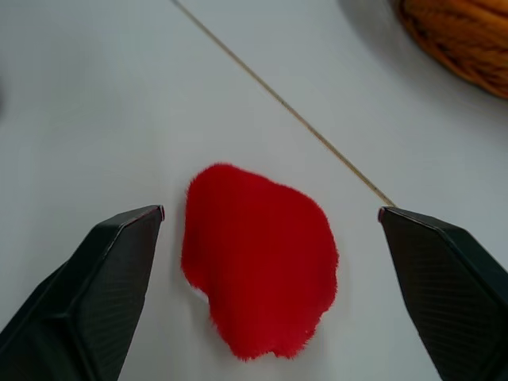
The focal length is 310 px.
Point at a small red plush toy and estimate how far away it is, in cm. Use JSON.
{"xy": [259, 270], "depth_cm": 10.9}
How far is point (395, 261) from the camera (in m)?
0.093
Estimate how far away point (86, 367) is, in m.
0.058
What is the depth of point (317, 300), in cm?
11.4
